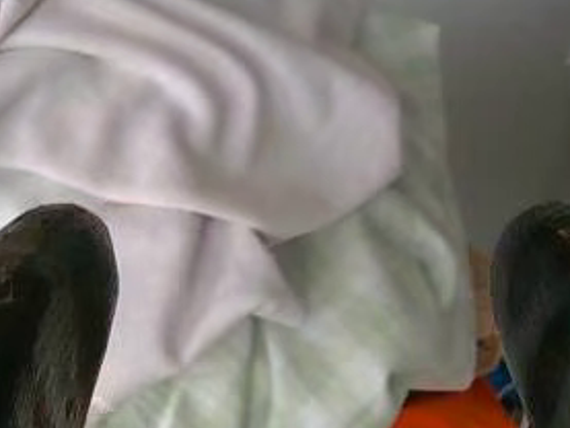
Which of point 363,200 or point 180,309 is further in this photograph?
point 363,200

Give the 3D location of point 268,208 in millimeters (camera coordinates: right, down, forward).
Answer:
(-5, -2, 273)

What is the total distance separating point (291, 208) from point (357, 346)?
50 millimetres

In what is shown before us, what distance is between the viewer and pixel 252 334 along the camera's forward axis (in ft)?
0.892

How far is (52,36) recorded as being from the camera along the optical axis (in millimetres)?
260

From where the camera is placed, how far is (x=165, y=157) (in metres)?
0.262

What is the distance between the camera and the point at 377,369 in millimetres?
276

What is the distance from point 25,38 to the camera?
0.851 feet

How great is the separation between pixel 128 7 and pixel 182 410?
5.10 inches

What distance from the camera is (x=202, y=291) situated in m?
0.256

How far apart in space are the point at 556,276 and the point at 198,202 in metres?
0.181

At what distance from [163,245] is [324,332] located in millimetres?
62

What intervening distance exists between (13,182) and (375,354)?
0.128m

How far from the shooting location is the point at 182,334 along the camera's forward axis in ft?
0.824

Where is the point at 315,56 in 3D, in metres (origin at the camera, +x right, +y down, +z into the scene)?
(0.011, -0.056, 0.298)

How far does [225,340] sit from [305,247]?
42 millimetres

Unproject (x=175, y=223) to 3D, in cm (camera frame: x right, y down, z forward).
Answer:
(-3.4, 0.3, 25.8)

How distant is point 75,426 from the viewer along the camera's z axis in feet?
0.290

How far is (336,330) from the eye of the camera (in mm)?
278
